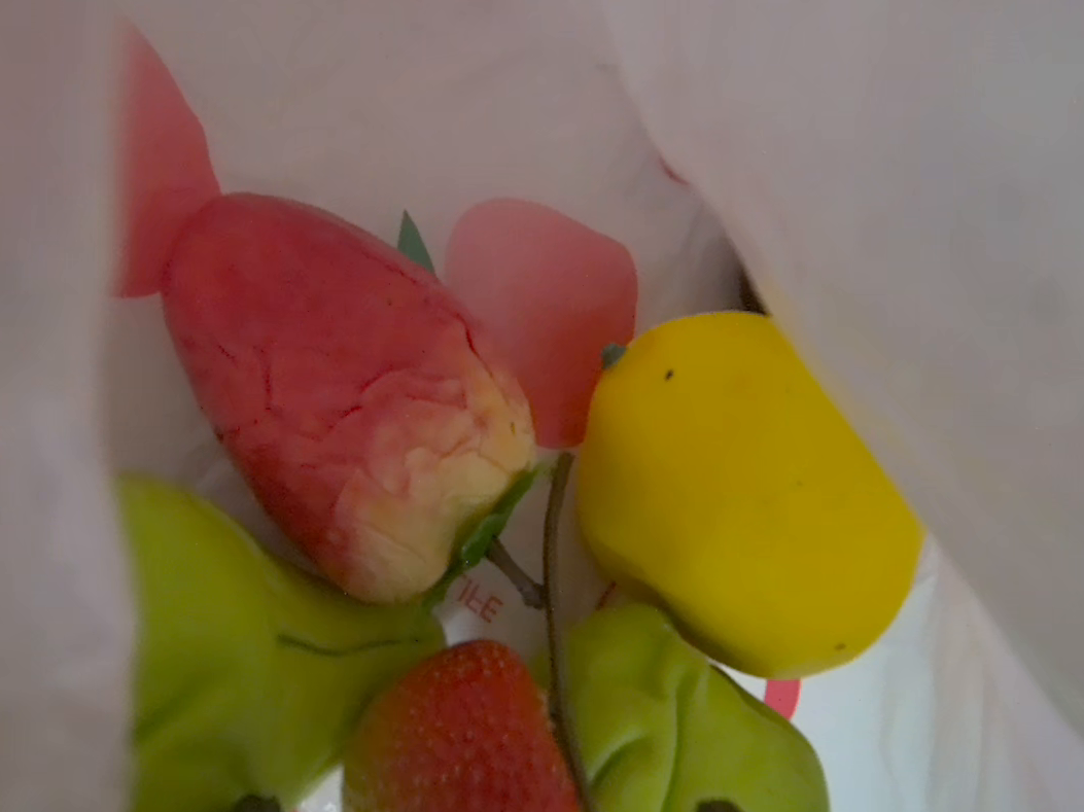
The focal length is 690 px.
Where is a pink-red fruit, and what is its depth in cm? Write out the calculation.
Location: (349, 390)
Opposite edges: (229, 458), (454, 297)
Apparent span = sqrt((454 - 229)^2 + (458 - 297)^2) = 277 px
Physical span ≈ 4.8 cm
Distance = focal length * physical span / apparent span = 690 * 4.8 / 277 = 12.0 cm
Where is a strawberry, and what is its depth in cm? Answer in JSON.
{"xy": [457, 773], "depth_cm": 10.9}
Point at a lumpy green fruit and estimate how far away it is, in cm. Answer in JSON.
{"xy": [231, 647], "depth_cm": 10.4}
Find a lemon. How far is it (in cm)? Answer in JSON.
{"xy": [745, 495], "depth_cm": 13.8}
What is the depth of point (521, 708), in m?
0.118
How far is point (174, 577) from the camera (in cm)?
10.3
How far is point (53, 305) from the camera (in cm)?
13.0
